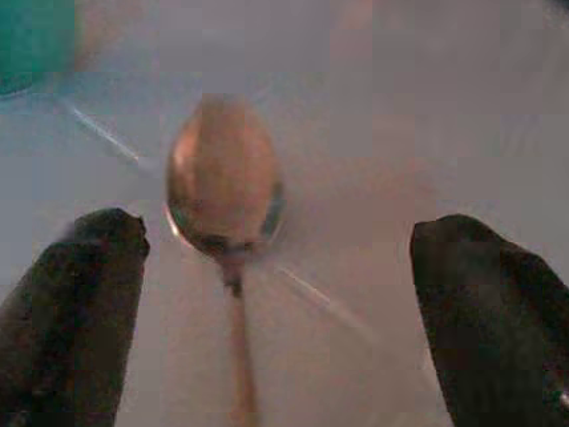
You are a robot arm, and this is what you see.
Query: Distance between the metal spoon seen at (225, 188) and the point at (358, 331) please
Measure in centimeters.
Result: approx. 6.1 centimeters
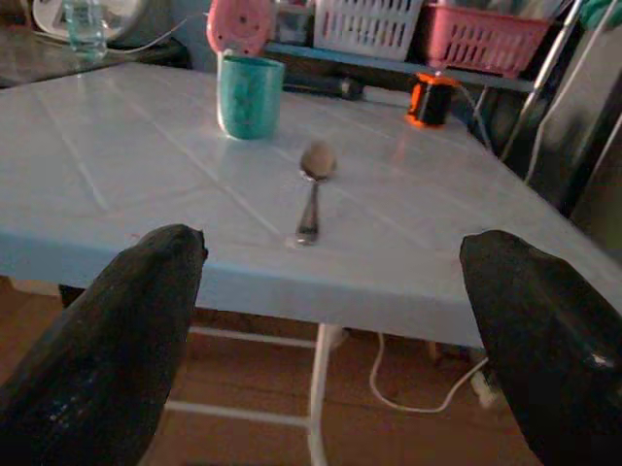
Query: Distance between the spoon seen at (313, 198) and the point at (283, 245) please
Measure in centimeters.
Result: approx. 9.1 centimeters
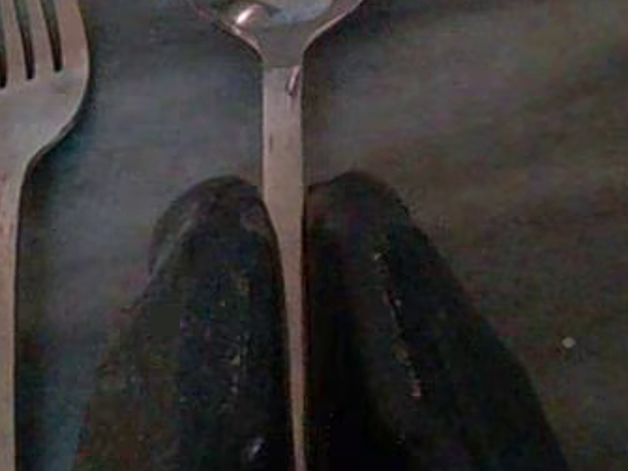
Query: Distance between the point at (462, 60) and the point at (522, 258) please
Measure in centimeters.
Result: approx. 3.2 centimeters
